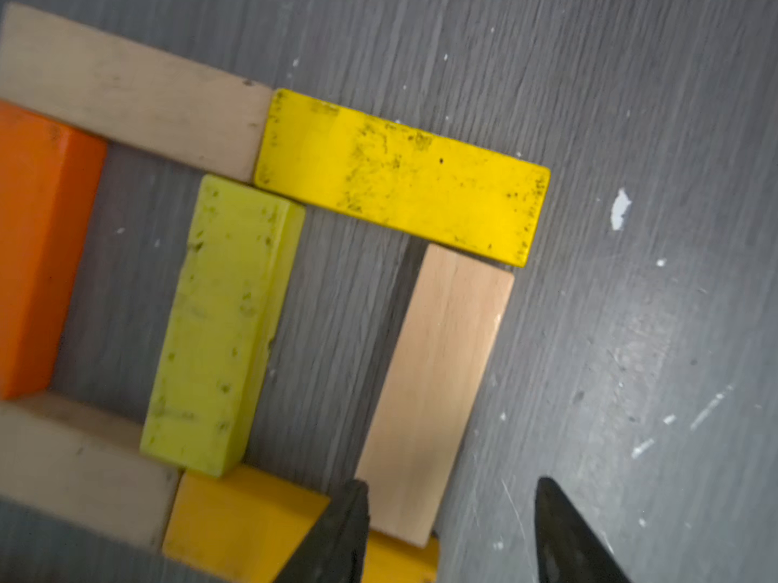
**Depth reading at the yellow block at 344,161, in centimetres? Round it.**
Roughly 11 cm

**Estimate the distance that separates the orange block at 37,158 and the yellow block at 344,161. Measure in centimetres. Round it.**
Roughly 10 cm

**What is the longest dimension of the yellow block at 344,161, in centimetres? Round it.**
Roughly 9 cm

